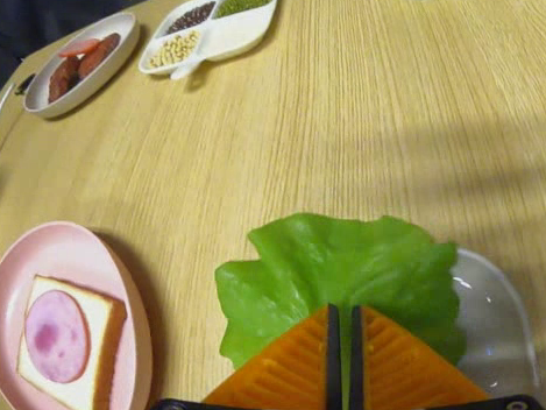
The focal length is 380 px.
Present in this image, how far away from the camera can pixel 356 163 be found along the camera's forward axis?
24.0cm

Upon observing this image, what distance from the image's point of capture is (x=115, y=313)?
0.731 feet

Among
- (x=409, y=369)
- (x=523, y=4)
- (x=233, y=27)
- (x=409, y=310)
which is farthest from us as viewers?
(x=233, y=27)

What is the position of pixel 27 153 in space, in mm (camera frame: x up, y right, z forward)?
(63, -336, 434)

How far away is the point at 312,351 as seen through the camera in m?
0.115

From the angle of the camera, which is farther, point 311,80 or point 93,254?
point 311,80

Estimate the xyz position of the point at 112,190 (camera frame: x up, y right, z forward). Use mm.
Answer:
(10, -145, 322)

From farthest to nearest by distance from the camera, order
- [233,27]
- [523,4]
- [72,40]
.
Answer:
[72,40] → [233,27] → [523,4]

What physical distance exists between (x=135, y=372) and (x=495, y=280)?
0.642 ft

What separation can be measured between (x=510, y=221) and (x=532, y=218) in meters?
0.013

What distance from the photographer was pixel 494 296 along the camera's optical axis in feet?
0.508

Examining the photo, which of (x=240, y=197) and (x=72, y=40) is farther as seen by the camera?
(x=72, y=40)

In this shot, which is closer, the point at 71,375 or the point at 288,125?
the point at 71,375

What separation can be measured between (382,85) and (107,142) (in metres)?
0.273

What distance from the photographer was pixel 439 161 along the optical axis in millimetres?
217

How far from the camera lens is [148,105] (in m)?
0.365

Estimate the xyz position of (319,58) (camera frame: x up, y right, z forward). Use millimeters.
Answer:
(143, 37, 304)

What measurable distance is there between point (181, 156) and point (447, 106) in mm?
211

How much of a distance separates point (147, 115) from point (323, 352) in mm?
319

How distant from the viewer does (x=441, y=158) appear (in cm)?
21.7

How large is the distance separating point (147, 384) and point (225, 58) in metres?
0.329

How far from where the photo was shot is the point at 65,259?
27.6 cm

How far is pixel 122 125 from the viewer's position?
36.7 cm
